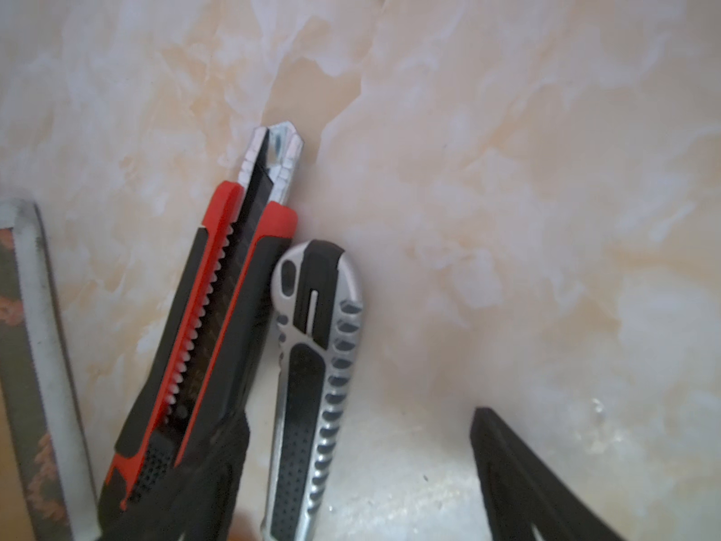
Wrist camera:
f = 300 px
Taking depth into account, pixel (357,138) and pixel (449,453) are 10.2 cm apart.
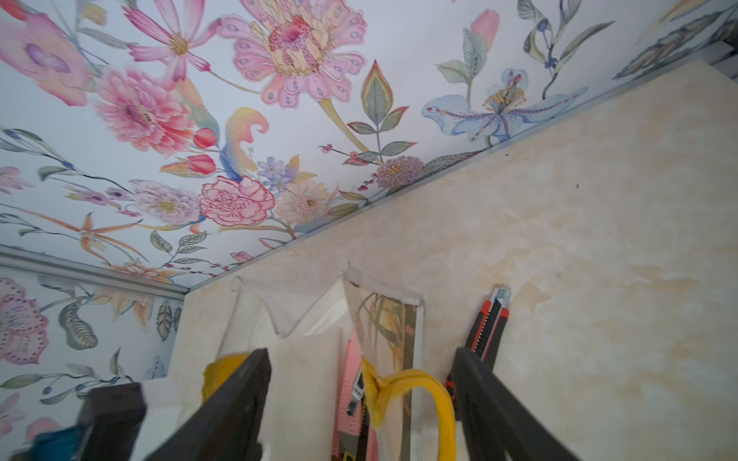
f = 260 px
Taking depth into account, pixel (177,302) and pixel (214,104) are 66.4 cm apart.
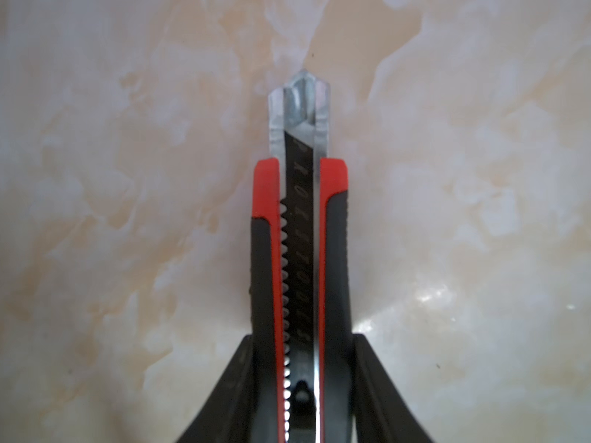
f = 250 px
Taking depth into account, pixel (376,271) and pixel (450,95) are 6.4 cm apart.
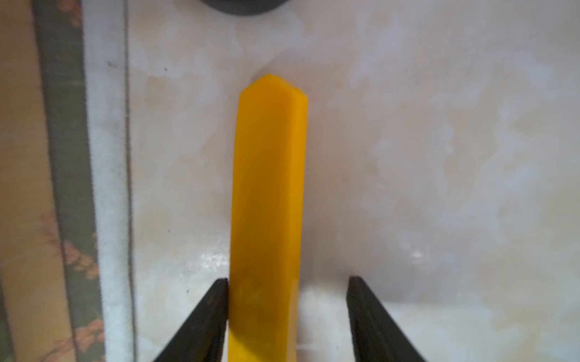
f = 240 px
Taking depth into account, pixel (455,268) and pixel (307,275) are 5.7 cm apart.
